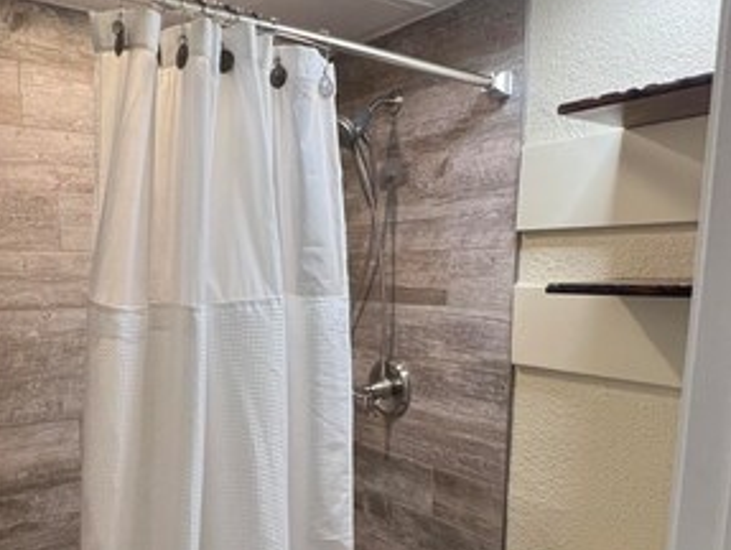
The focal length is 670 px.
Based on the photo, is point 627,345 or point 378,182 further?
point 378,182

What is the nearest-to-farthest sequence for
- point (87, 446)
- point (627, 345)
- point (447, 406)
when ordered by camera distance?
point (87, 446)
point (627, 345)
point (447, 406)

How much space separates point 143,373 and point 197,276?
23 cm

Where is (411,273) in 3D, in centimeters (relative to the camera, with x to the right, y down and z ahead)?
(12, 1, 199)

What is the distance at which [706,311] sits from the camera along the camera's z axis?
0.55 m

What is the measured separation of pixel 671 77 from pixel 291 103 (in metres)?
0.78

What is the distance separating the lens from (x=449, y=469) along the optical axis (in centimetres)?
184

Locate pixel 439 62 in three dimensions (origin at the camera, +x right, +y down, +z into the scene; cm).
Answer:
(18, -55, 195)

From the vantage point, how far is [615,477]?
1521 mm

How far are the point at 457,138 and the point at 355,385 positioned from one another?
0.79 m

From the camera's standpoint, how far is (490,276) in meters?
1.78

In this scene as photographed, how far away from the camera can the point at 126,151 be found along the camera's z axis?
1329 mm

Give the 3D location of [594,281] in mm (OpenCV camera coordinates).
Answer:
(507, 29, 1580)

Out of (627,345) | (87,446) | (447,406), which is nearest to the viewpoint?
(87,446)

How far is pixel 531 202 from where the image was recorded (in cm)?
169

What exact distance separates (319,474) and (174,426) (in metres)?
0.42

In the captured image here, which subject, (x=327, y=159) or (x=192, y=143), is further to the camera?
(x=327, y=159)

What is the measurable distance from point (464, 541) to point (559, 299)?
2.36ft

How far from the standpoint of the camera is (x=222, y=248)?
4.58 ft

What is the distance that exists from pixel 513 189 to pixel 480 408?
0.56 meters

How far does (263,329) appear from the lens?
142 centimetres

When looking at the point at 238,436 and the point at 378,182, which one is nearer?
the point at 238,436

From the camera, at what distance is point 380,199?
2.08 meters
